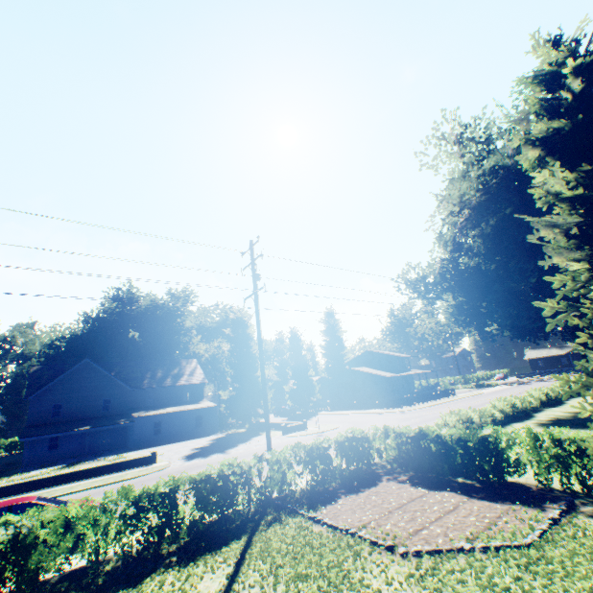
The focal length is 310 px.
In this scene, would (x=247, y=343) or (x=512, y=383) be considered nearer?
(x=247, y=343)

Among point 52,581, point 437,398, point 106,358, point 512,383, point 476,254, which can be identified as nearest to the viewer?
point 52,581

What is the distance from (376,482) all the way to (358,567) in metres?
6.22

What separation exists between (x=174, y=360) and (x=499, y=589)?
5057cm

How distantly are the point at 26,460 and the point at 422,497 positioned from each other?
3802cm

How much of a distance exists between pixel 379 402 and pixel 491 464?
34028 millimetres

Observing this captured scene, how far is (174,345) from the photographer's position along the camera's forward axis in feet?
190

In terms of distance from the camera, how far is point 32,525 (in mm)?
7813

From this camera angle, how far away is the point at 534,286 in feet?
68.8

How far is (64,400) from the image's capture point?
122 feet

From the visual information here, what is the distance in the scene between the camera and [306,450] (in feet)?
42.3

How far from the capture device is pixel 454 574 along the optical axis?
6434 mm

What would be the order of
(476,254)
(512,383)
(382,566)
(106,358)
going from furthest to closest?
(512,383) > (106,358) > (476,254) > (382,566)

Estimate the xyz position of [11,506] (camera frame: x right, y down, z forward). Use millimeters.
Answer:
(-9457, 6946, 10248)

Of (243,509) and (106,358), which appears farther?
(106,358)

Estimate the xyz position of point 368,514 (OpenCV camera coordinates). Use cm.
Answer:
(229, 694, 981)

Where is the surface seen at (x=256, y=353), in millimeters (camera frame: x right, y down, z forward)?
(-5565, 7956, 42741)

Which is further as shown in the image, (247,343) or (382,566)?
(247,343)

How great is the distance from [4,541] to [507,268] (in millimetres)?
29357

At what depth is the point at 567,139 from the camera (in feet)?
24.8

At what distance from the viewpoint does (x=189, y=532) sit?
31.5 ft

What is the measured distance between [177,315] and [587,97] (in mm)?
60700

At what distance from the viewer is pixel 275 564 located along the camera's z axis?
24.7ft
